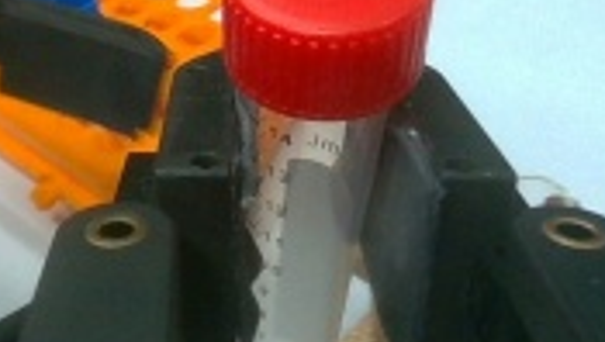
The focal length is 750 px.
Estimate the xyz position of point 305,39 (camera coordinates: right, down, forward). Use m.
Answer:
(0.000, -0.011, 0.064)

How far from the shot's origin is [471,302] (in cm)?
8.2

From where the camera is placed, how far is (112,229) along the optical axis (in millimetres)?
71

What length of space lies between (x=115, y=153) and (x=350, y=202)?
205mm

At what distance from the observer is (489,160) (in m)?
0.077

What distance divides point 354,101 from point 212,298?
1.04 inches

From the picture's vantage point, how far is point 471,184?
0.245 ft

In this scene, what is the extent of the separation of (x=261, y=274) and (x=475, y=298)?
1.02 inches

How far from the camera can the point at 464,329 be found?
0.275 ft

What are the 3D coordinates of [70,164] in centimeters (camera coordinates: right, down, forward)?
(-9.0, -0.3, 28.5)

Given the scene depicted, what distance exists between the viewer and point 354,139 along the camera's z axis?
77 mm

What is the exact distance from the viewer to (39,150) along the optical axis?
30.0cm

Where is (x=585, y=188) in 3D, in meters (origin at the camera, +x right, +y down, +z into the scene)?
(0.112, 0.006, 0.317)

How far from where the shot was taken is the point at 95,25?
0.162 metres

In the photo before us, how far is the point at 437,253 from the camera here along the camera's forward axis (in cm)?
7.8

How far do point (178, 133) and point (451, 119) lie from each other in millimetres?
30

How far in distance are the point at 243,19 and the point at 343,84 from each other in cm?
1.1

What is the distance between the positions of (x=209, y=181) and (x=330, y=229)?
0.058 ft
